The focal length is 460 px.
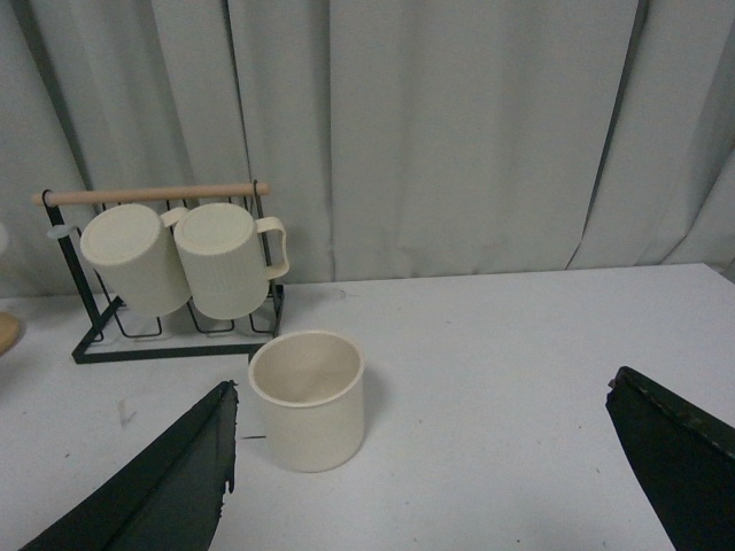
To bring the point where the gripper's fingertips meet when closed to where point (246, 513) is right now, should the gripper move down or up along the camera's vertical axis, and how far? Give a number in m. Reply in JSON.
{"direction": "down", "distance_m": 0.161}

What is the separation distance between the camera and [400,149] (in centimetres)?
53.6

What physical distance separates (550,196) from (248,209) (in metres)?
0.377

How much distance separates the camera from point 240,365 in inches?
20.18

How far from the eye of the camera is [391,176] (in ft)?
1.821

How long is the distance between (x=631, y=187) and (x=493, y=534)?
460 mm

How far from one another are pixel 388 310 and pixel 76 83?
0.438 metres

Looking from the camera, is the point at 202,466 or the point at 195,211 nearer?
the point at 202,466

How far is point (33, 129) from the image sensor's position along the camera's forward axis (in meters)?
0.498

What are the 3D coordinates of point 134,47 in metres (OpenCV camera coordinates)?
(-0.239, -0.240, 0.465)

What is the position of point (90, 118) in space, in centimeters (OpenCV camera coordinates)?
(-31.3, -18.3, 51.0)

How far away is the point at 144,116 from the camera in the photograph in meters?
0.502

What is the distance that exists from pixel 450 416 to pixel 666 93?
42.7 centimetres

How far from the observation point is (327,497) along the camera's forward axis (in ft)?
1.208

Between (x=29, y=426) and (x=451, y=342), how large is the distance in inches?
17.55

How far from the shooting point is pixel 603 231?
62.6cm

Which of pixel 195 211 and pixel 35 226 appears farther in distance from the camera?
pixel 35 226

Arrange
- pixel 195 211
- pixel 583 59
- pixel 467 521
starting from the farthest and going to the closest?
pixel 583 59, pixel 195 211, pixel 467 521

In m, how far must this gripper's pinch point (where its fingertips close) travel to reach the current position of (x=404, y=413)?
0.362

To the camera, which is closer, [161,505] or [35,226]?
[161,505]

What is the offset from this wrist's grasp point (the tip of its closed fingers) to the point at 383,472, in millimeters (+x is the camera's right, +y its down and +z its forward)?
(5, 141, 288)

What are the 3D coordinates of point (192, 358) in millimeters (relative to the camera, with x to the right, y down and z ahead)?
(-202, 89, 525)

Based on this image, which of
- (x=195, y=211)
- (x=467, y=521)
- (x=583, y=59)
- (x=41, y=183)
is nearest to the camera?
(x=467, y=521)

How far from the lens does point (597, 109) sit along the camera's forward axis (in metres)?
0.516

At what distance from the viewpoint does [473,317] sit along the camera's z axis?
0.584 metres

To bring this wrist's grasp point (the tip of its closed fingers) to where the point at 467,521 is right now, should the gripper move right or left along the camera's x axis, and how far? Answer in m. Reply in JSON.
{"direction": "right", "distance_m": 0.068}

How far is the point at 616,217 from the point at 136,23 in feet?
2.007
